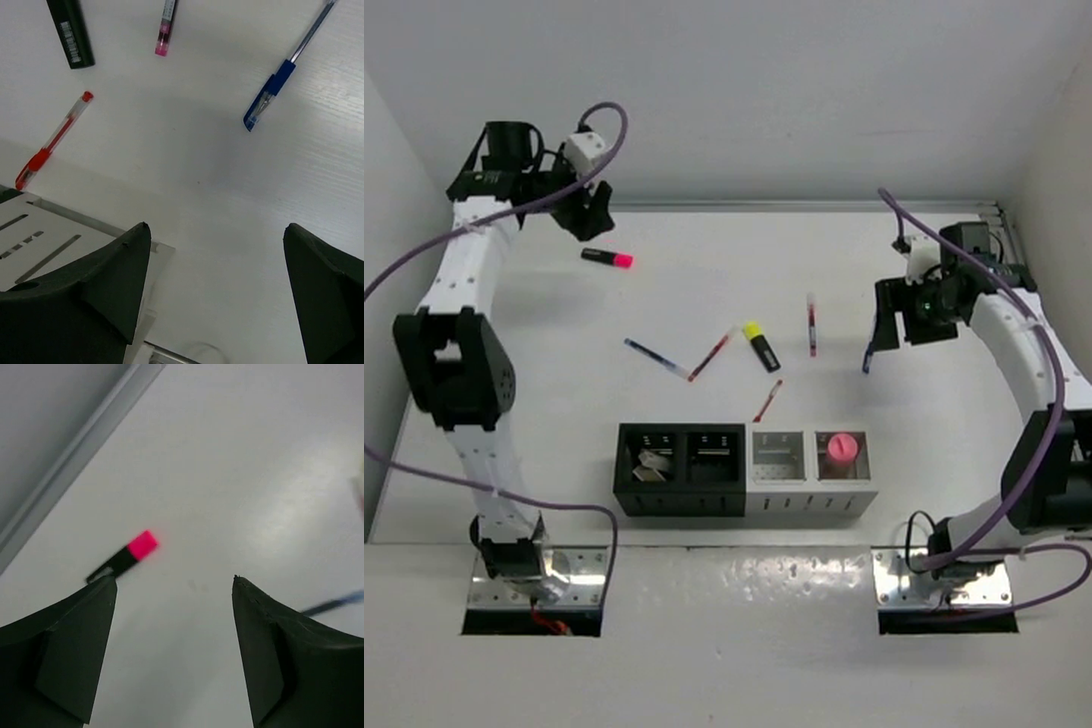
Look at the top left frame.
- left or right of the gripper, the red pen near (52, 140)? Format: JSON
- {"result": "left"}
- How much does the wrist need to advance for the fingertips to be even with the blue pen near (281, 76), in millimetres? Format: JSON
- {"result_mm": 145}
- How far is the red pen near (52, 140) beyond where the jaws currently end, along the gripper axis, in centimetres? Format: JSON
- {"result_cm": 16.1}
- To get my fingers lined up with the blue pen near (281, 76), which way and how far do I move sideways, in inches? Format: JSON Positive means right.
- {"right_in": 2.1}
